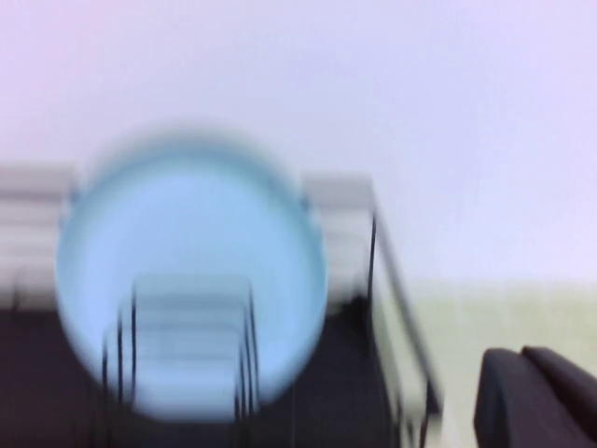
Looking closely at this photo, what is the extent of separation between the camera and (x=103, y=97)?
0.488m

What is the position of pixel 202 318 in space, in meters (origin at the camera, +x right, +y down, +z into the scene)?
(-0.066, 0.066, 0.421)

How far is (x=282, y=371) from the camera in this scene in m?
0.423

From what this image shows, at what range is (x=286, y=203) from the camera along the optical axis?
39.9 centimetres

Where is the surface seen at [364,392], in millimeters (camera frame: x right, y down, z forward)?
(63, 138, 481)

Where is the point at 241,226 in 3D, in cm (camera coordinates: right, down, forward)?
(-3.6, -0.3, 40.7)

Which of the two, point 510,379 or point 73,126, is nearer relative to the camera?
point 510,379

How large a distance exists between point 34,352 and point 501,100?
1.505 feet

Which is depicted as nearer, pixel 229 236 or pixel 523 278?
pixel 229 236

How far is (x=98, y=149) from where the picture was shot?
0.512m

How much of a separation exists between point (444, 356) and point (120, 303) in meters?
0.327

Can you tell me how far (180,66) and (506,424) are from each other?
0.438m

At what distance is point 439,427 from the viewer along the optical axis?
47.7 cm

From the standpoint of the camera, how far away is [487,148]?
0.521m

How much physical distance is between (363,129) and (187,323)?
23.2 centimetres

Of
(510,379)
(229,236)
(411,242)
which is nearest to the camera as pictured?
(510,379)

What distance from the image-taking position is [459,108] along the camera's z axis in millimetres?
502

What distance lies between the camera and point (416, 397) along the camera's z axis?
504mm

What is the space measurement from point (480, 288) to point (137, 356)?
368 mm

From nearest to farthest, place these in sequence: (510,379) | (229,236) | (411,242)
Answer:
(510,379), (229,236), (411,242)

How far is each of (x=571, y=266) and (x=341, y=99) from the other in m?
0.301

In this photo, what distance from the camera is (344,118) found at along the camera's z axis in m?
0.500
